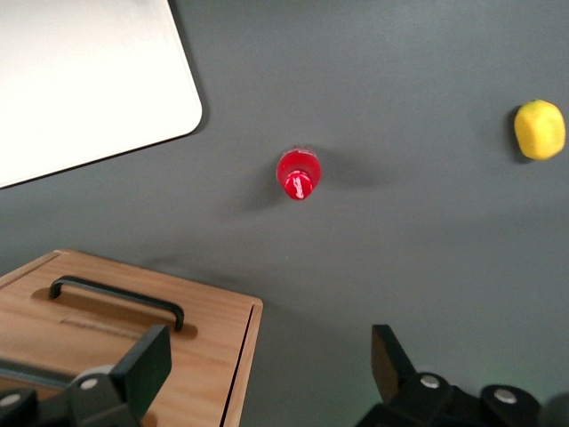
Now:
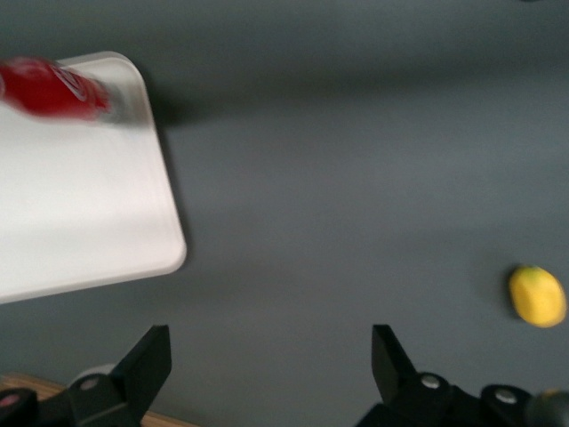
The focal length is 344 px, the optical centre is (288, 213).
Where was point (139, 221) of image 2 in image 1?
[157, 86]
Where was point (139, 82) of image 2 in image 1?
out of view
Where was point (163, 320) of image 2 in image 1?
[187, 186]
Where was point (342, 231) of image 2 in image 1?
[348, 82]
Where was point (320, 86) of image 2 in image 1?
out of view
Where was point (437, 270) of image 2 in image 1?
[442, 117]
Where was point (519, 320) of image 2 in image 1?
[524, 161]
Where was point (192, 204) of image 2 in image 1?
[205, 65]
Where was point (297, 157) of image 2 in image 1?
[300, 9]
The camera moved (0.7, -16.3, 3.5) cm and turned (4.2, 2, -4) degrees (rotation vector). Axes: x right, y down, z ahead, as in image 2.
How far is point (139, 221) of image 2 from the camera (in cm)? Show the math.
Same point in image 1: (157, 86)
Lens distortion: small
Without the rotation = (157, 86) rotated by (-4.2, -2, 4) degrees = (155, 103)
Shift in y = 103 - 221 = -118 px
Pixels from centre = 103 - 213 = -110 px
Depth = (focal length · move down - pixels from centre · move ahead) / shift = (344 · (-16.3) - (-110) · 3.5) / (-118) = (-5607.2 - (-385)) / (-118) = -5222.2 / (-118) = 44.3 cm
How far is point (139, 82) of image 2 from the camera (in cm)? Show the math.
Same point in image 1: out of view, so can't triangulate
Depth by eye ≈ 40.2 cm
